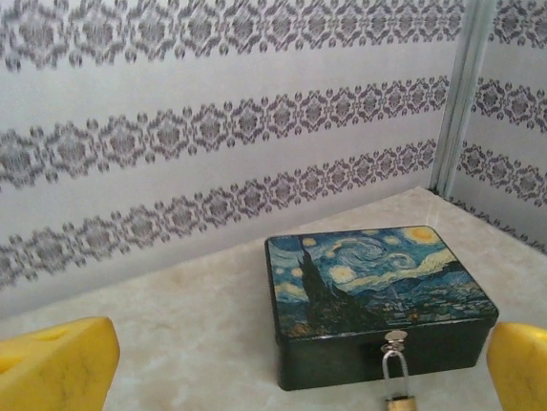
Operator: If I push the padlock from its left side, will it move toward the centre or away from the centre of the photo?
[A] toward the centre
[B] away from the centre
Robot: [B]
Operator: From the wrist camera's view, if the gripper slides right, is it moving away from or toward the padlock?
[A] toward
[B] away from
Robot: [A]
Operator: To group a napkin with the tin box located at (372,285), which side of the photo, right or left, should it be placed on?
[A] left
[B] right
Robot: [B]
